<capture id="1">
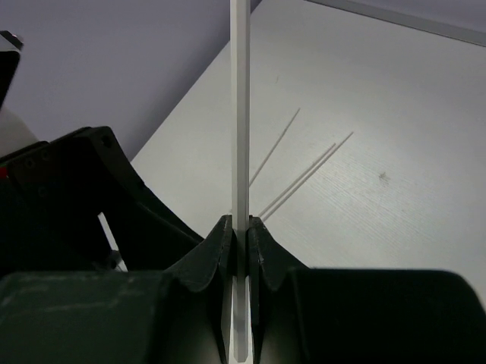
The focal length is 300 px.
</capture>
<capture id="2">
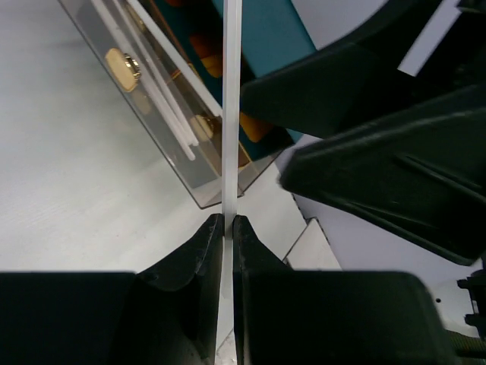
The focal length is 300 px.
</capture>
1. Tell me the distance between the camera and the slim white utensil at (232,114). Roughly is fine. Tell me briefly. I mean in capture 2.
Close to 114 mm.
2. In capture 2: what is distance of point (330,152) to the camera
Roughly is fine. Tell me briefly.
It's 85 mm away.
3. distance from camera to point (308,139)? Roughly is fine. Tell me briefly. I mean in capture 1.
533 mm, roughly.
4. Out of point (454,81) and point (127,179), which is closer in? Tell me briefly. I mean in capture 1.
Looks like point (127,179).
